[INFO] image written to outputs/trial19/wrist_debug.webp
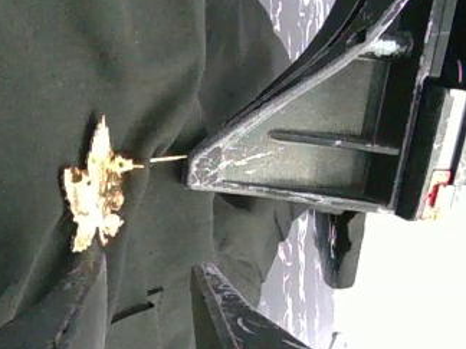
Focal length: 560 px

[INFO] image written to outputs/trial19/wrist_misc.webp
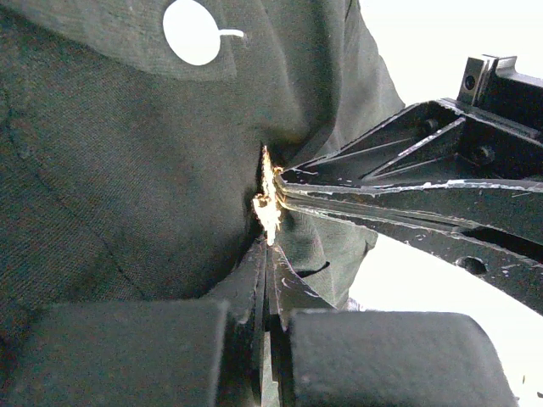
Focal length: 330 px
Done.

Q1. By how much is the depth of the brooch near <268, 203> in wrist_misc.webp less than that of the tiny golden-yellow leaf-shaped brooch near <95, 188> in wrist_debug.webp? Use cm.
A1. 3.0 cm

